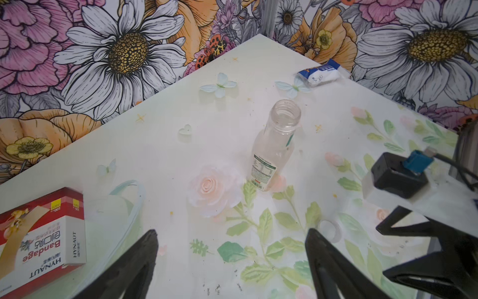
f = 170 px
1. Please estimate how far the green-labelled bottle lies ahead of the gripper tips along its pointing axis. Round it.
Estimated 6 inches.
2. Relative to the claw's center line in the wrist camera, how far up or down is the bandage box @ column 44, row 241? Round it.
That's 7 inches down, gripper frame.
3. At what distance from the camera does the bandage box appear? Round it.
11 inches from the camera.
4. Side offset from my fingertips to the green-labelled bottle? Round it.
2 inches right or so.
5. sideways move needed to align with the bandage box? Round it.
Just about 12 inches left.
